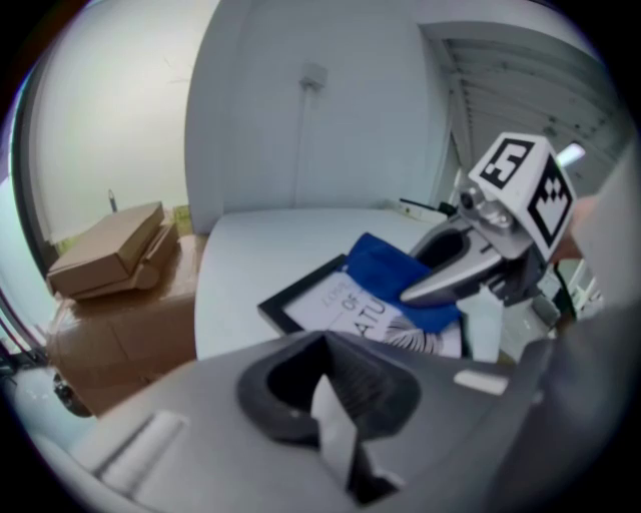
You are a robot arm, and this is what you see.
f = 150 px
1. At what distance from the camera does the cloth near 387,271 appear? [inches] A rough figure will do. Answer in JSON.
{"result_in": 6}
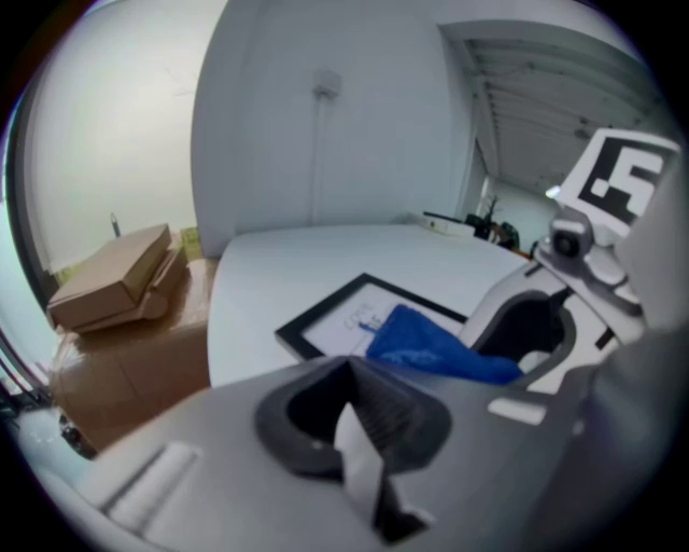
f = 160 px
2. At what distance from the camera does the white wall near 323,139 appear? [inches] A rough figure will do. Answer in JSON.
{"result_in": 17}
